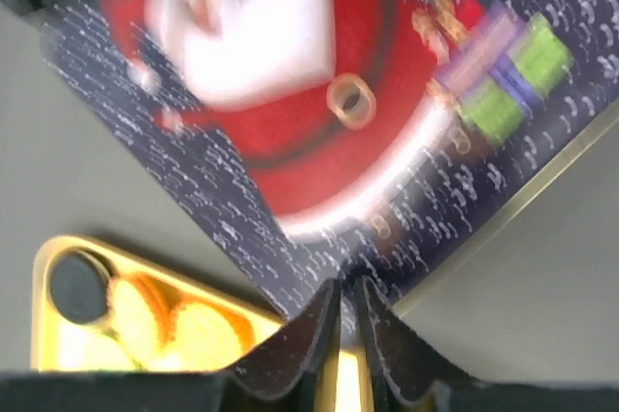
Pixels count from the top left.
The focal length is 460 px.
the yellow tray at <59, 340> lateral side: Left.
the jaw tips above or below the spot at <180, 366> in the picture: Above.
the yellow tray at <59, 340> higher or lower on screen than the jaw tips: Lower.
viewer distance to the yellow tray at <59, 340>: 29.4 centimetres.
